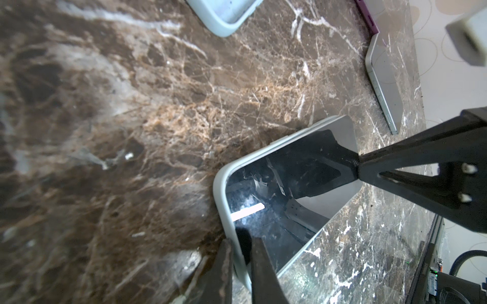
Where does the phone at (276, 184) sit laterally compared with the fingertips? Roughly 2.5cm right.
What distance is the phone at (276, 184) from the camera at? Roughly 11.2cm.
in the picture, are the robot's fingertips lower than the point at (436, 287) No.
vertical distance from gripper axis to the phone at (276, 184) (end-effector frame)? Nudge it 1.9cm up.
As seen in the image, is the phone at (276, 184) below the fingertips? No.
